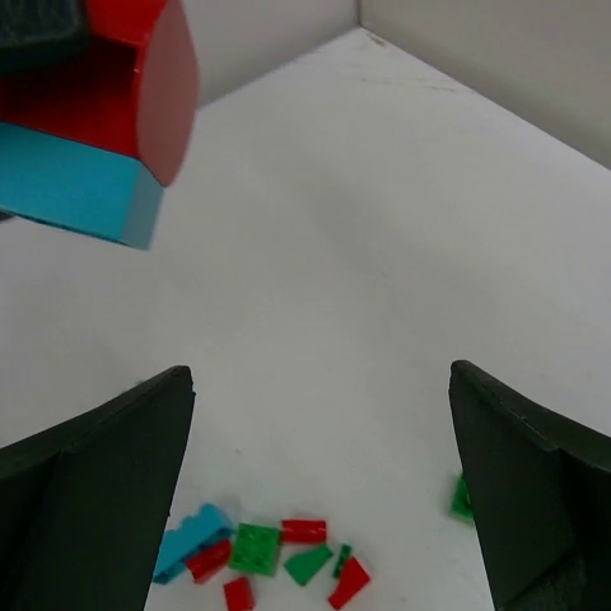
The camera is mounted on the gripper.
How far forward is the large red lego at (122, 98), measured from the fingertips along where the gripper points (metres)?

Something like 0.023 metres.

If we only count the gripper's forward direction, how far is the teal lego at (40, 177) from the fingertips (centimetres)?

About 1.2 centimetres.

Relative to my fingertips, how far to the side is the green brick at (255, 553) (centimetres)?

Best guess: 5.5 centimetres to the left.

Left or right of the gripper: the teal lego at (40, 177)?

Left for the teal lego at (40, 177).

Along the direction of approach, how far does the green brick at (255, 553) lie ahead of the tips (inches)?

Approx. 0.6 inches.

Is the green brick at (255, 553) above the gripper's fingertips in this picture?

No.

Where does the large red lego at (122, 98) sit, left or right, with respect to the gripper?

Looks like left.

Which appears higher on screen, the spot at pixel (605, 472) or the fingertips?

In the picture, the fingertips appear higher than the spot at pixel (605, 472).

